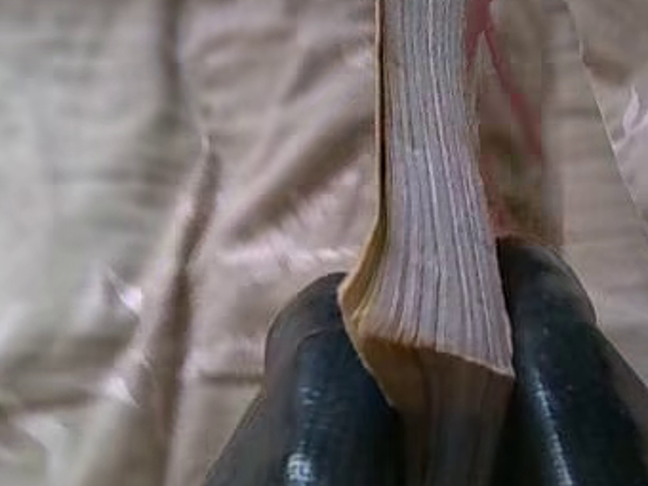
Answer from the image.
Between the spot at 262,107 and the spot at 429,435, the lens is nearest to the spot at 429,435.
Between the spot at 157,147 and the spot at 162,406, the lens is nearest to the spot at 162,406.
The spot at 75,324 sits 376 mm from the camera.
The distance between the lens and the spot at 176,281 is 382 mm.
